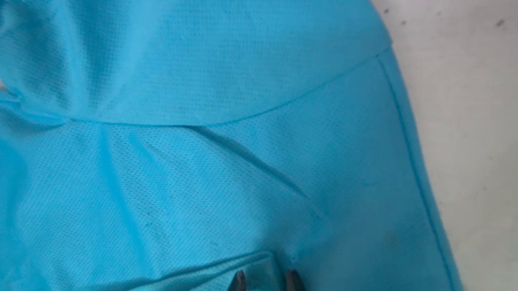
end effector lateral offset to the cloth near (x=195, y=142) = left 29 millimetres
the cloth near (x=195, y=142) distance along gripper axis = 26 millimetres
Wrist image vertical direction from the tool axis for the cloth near (x=195, y=142) = up
